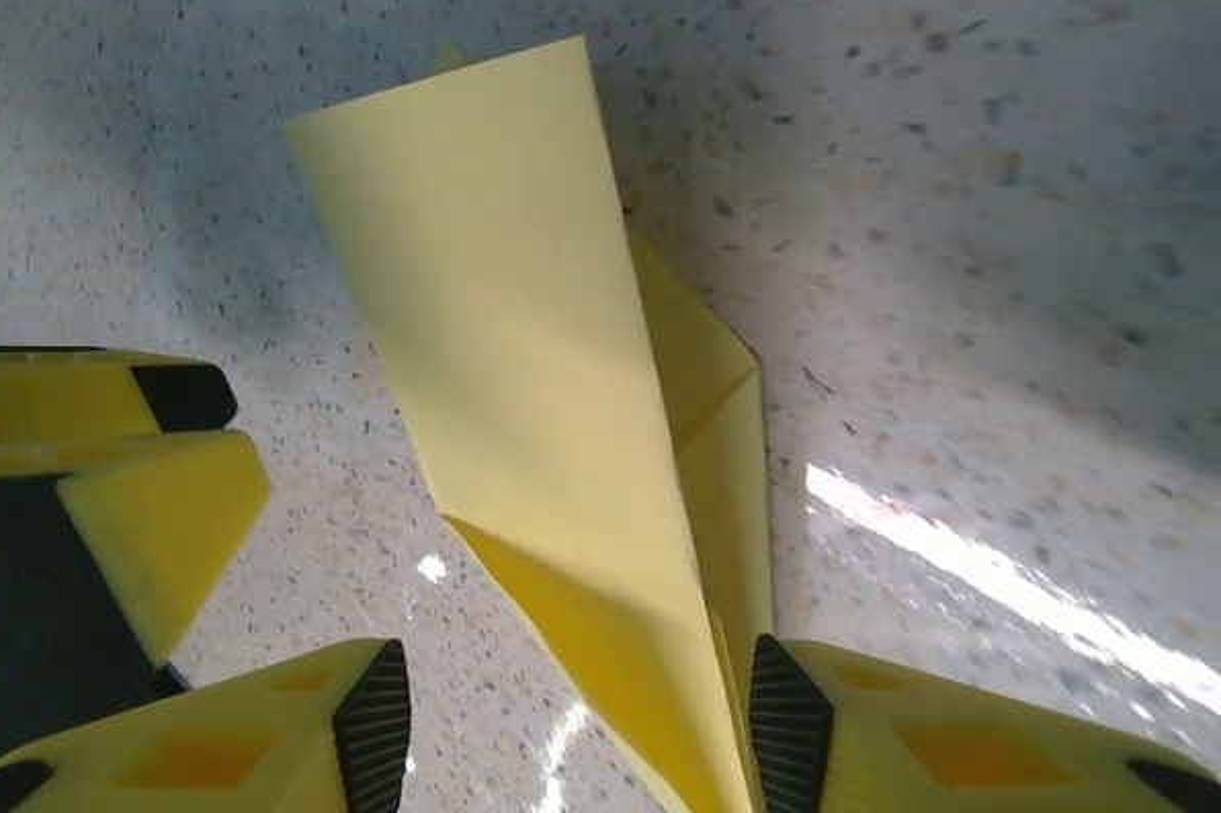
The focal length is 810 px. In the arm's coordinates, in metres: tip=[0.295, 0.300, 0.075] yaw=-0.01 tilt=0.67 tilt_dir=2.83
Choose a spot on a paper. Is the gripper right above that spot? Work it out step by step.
Paper: pixel (580, 402)
Spot straight below the gripper: (802, 490)
Gap right in the image ~ -0.030 m
Gap up in the image ~ 0.018 m
Image right, in the arm's axes = (cos(yaw), sin(yaw)) = (cos(-0.01), sin(-0.01)) = (1.000, -0.010)
Image up, in the arm's axes = (-sin(yaw), cos(yaw)) = (0.010, 1.000)
Move = gap right * image right + gap up * image up = -0.030 * (1.000, -0.010) + 0.018 * (0.010, 1.000) = (-0.030, 0.018) m
New position = tip + move = (0.295, 0.300) + (-0.030, 0.018) = (0.265, 0.318) m
Distance to move = sqrt((-0.030)**2 + 0.018**2) = 0.035 m
Lined up (within 0.02 m)? 0.035 >= 0.02, so no
